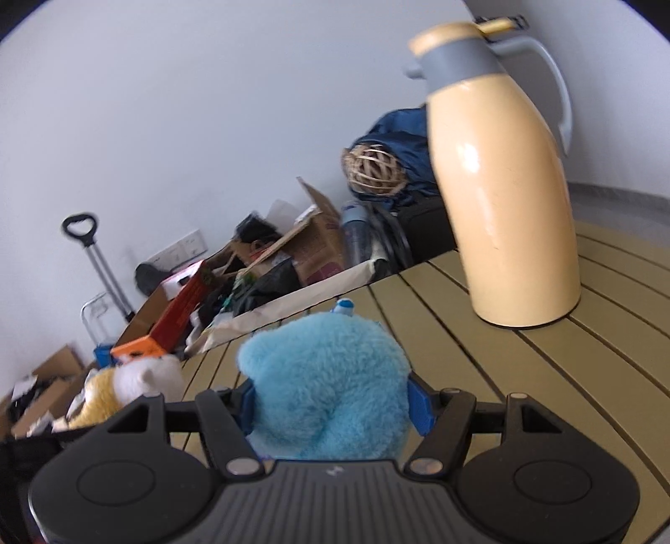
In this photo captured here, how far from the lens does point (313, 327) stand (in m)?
0.127

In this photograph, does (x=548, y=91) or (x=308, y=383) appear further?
(x=548, y=91)

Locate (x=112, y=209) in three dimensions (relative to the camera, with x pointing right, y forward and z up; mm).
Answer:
(-916, 990, 378)

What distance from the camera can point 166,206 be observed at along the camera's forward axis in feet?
3.337

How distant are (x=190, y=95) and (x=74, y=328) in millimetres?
1209

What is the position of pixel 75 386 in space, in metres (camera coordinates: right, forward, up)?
(-1.174, 0.987, -0.380)

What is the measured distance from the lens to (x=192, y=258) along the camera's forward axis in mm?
1101

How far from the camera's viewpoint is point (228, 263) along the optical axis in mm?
964

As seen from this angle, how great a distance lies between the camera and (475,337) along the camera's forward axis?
311mm

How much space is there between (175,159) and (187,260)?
1.299 ft

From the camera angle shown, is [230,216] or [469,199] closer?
[469,199]

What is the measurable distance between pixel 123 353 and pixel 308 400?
81.9 centimetres

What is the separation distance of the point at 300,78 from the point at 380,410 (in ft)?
3.765

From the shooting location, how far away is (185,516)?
0.126ft

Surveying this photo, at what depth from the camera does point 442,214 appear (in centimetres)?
71.3

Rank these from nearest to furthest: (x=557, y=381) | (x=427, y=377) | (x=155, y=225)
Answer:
(x=557, y=381), (x=427, y=377), (x=155, y=225)

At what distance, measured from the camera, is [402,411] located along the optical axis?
0.373 feet

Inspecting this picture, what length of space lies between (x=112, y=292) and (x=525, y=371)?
112.5 cm

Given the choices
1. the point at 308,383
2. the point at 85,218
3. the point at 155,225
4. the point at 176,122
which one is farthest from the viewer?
the point at 155,225

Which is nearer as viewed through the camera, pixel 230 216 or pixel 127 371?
pixel 127 371

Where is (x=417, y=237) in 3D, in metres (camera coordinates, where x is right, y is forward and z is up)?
(0.189, 0.704, 0.149)

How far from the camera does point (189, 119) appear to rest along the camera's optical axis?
2.981 feet

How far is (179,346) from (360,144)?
2.618 feet
